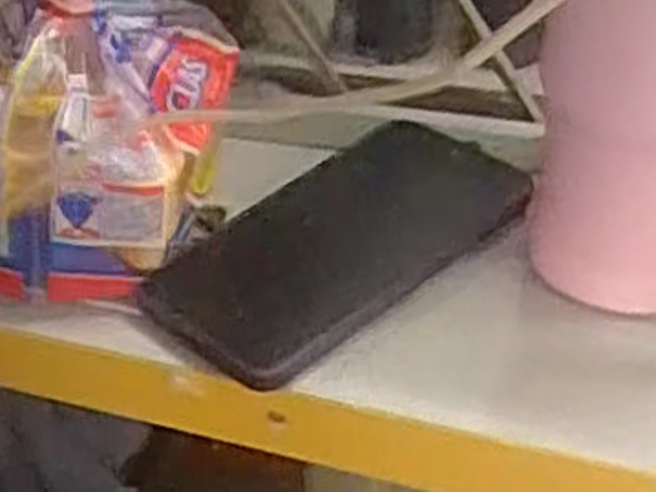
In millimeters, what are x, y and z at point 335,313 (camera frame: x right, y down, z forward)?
(2, 26, 456)

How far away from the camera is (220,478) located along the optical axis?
1.21 m

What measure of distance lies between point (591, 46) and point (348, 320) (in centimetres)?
13.0

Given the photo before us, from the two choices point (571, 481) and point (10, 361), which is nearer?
point (571, 481)

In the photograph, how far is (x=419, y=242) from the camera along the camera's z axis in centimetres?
48.9

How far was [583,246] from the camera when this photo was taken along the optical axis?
465 mm

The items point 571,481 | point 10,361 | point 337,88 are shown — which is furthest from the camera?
point 337,88

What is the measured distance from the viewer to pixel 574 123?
0.44 metres

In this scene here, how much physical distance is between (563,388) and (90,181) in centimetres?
19.2

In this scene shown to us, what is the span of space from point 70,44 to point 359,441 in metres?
0.19

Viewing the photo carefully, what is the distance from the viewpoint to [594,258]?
0.47 metres

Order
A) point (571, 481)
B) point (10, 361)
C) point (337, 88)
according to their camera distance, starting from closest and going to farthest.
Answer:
point (571, 481) → point (10, 361) → point (337, 88)

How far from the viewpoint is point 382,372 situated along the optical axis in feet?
1.49

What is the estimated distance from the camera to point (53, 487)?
0.98m

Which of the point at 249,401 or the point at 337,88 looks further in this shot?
the point at 337,88

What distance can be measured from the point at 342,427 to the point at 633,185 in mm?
134

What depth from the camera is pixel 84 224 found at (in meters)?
0.45

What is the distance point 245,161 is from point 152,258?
101 millimetres

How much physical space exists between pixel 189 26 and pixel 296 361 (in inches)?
6.07

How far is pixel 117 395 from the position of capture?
0.47 meters

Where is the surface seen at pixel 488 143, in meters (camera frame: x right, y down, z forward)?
(0.071, -0.046, 0.557)

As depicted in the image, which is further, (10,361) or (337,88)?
(337,88)

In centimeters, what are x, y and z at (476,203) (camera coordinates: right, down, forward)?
(5.9, -1.7, 50.7)
